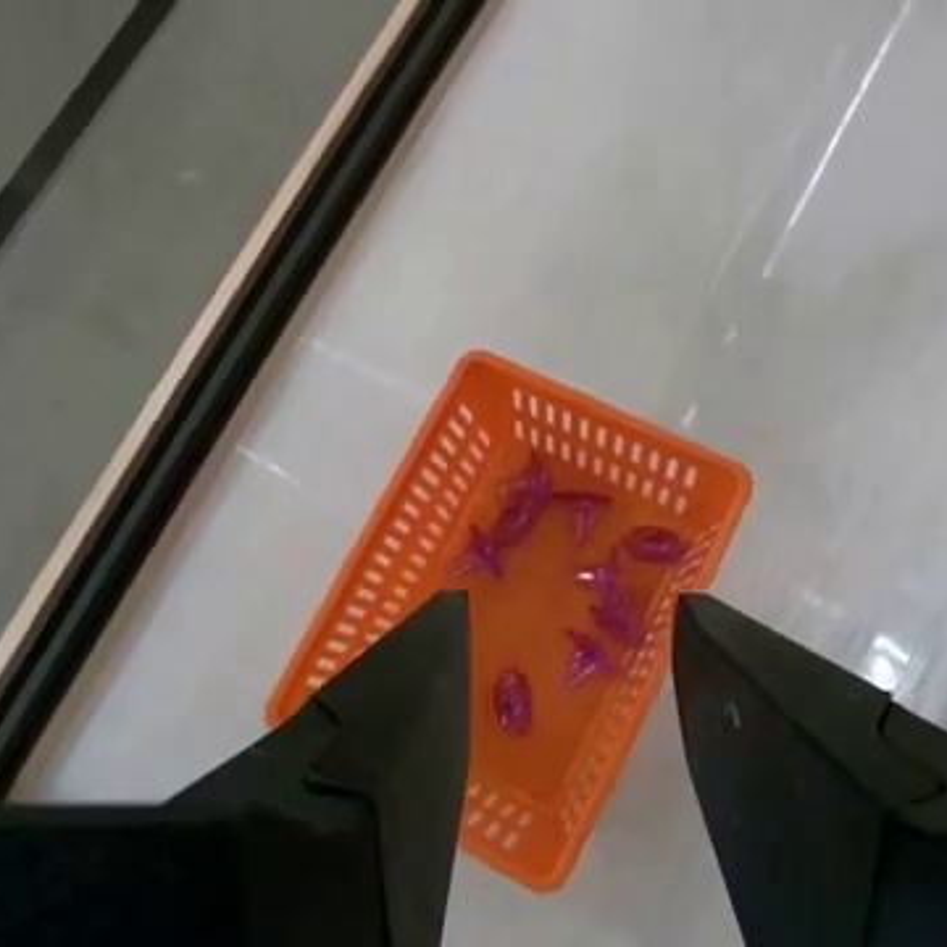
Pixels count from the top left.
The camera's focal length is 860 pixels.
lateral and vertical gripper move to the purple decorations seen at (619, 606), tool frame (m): 0.037 to the right, then 0.103 down
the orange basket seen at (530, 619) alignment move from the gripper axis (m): 0.002 to the right, then 0.111 down
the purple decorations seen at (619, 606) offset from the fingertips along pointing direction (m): 0.198
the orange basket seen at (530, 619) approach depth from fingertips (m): 0.202
